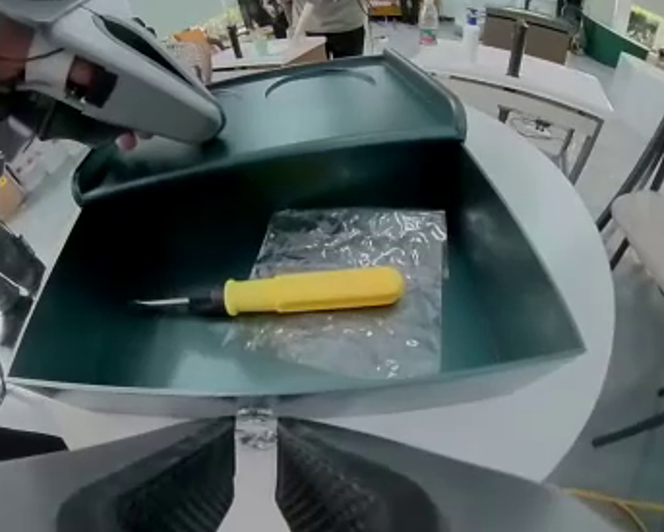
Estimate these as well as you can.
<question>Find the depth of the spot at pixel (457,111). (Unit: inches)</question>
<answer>The camera is 6.0 in from the spot at pixel (457,111).</answer>
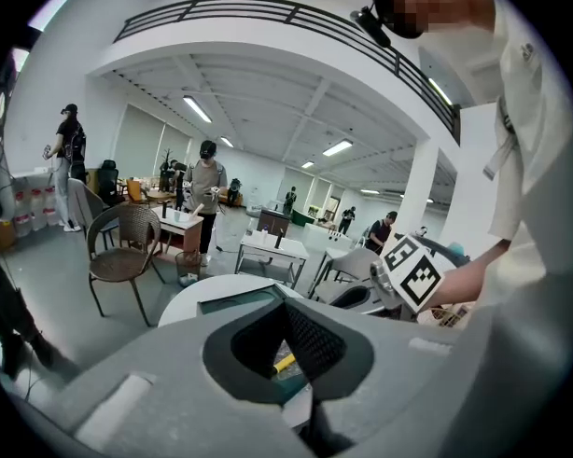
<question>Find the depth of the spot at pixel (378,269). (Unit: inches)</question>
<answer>The camera is 7.9 in from the spot at pixel (378,269).</answer>
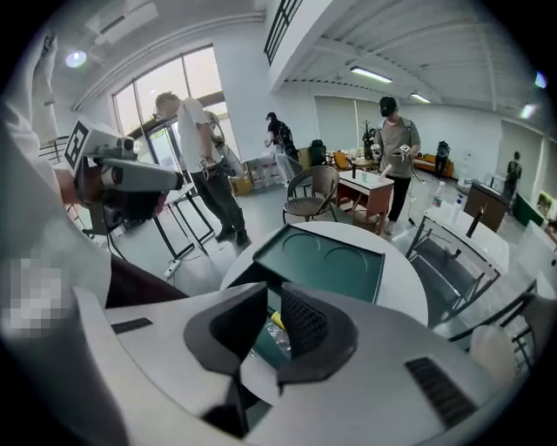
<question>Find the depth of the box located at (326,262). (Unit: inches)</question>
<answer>The camera is 9.5 in from the box located at (326,262).</answer>
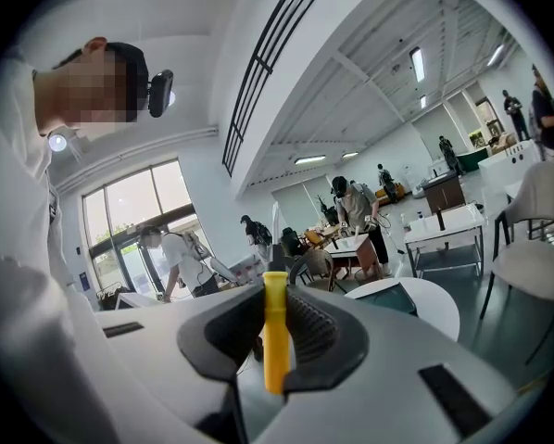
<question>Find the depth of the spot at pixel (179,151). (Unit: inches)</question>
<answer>The camera is 145.5 in from the spot at pixel (179,151).</answer>
